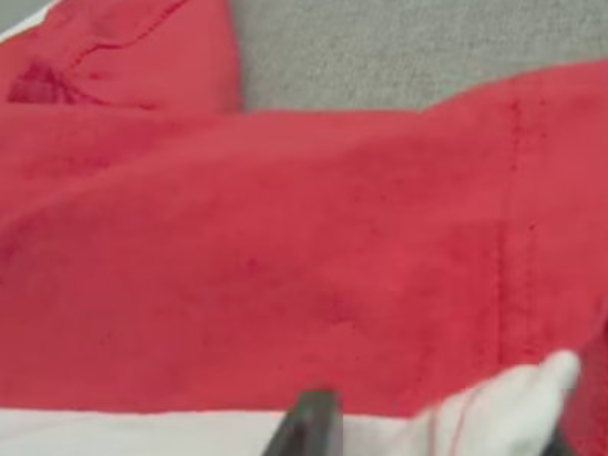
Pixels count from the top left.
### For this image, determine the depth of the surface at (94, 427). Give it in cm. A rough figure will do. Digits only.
14

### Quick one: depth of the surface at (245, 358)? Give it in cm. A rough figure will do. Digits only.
14

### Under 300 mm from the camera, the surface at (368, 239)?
Yes.

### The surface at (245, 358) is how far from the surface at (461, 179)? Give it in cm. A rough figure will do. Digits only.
5

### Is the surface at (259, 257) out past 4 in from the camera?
Yes.

